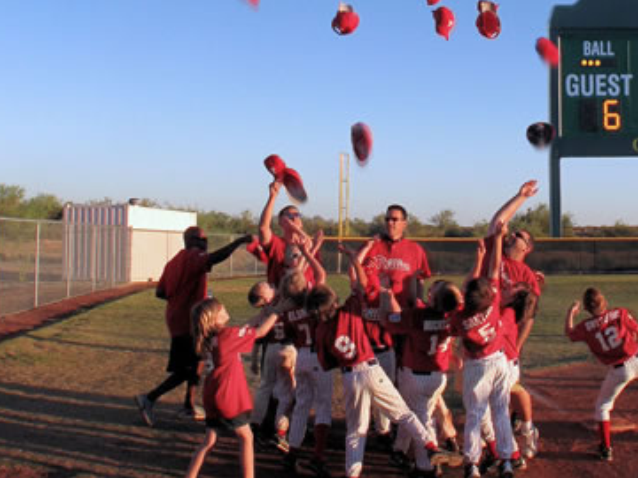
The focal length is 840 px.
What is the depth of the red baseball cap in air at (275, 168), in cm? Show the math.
Edge pixels: (263, 159), (282, 178)
True size ~ 23.3 cm
Size in pixels = sqrt((282 - 263)**2 + (178 - 159)**2) = 27 px
Distance = focal length * true size / size in pixels = 840 * 23.3 / 27 = 724.9 cm
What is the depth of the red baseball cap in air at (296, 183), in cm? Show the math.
Edge pixels: (286, 167), (300, 204)
True size ~ 35.0 cm
Size in pixels = sqrt((300 - 286)**2 + (204 - 167)**2) = 40 px
Distance = focal length * true size / size in pixels = 840 * 35.0 / 40 = 735.0 cm
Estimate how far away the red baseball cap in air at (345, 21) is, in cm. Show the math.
Edge pixels: (342, 2), (342, 35)
True size ~ 35.9 cm
Size in pixels = 35 - 2 = 33 px
Distance = focal length * true size / size in pixels = 840 * 35.9 / 33 = 913.8 cm
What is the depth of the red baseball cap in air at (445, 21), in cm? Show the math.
Edge pixels: (442, 5), (448, 39)
True size ~ 37.9 cm
Size in pixels = sqrt((448 - 442)**2 + (39 - 5)**2) = 35 px
Distance = focal length * true size / size in pixels = 840 * 37.9 / 35 = 909.6 cm
